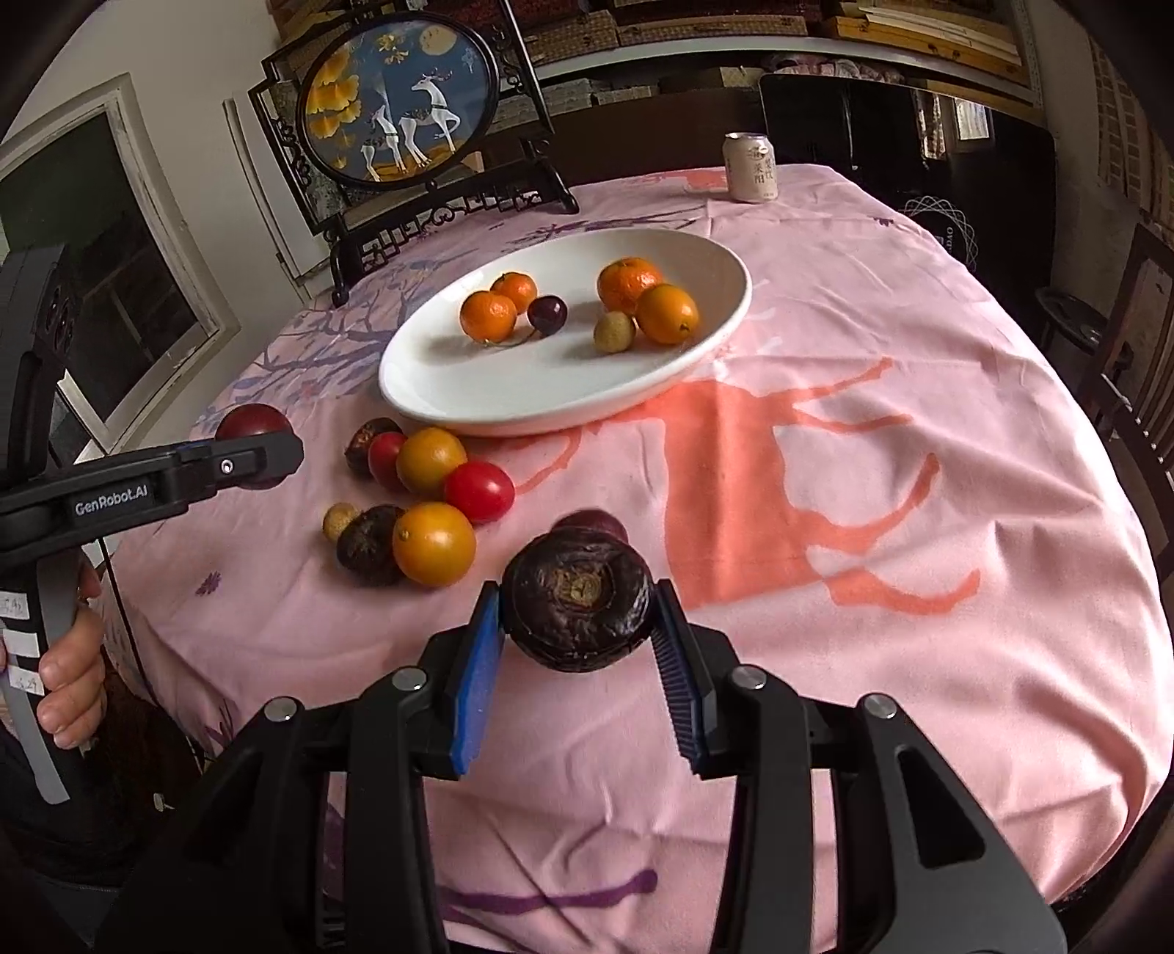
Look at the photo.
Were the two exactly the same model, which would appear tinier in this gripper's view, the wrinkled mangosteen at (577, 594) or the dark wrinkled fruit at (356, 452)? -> The dark wrinkled fruit
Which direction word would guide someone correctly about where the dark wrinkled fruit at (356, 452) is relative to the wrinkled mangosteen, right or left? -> Left
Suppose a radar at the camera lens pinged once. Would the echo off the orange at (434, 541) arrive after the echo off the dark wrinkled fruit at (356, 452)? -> No
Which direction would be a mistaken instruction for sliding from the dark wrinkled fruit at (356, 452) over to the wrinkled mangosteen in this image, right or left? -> Left
